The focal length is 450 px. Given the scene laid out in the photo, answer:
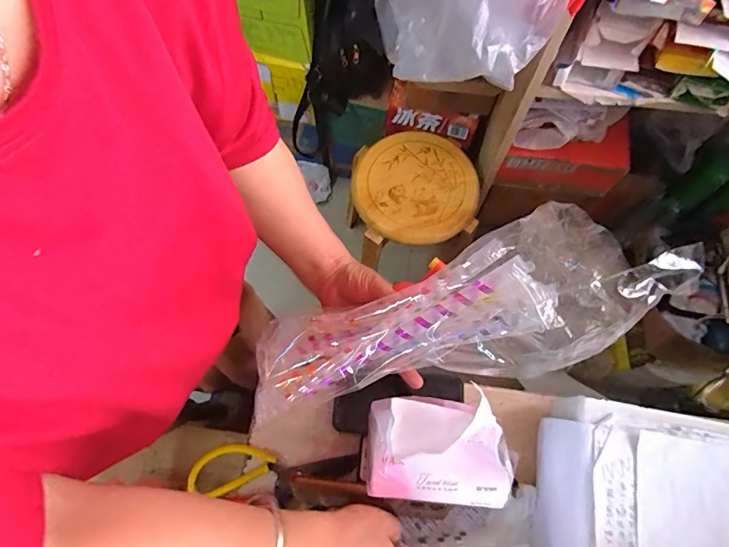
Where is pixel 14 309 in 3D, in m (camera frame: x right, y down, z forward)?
(-0.166, 0.017, 0.215)

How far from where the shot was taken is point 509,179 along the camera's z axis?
1083 millimetres

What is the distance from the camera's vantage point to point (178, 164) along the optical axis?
25.8cm

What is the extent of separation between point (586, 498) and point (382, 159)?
79.9cm

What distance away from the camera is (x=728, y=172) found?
101.6cm

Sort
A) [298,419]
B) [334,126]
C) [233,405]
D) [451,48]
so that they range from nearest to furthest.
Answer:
[298,419] → [451,48] → [233,405] → [334,126]

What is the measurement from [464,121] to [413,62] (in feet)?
1.504

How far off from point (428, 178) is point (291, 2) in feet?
1.534

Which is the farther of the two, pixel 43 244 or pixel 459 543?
pixel 459 543

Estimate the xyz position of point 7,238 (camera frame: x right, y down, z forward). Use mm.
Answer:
(-160, -16, 203)

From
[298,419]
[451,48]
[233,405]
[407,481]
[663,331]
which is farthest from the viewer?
[663,331]

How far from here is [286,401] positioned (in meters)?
0.405

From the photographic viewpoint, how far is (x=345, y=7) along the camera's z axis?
1003 millimetres

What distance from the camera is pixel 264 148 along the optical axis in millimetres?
452

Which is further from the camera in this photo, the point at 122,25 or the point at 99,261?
the point at 99,261

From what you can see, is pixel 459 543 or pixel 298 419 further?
pixel 298 419

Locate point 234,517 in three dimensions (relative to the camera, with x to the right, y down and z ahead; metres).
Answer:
(-0.100, 0.188, 0.348)

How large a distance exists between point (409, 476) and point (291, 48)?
0.983m

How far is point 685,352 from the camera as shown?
104.4 centimetres

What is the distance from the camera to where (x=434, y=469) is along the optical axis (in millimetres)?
420

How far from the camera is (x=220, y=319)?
0.380 meters

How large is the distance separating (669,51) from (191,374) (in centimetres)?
81.3

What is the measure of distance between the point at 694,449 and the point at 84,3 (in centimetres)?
57.9
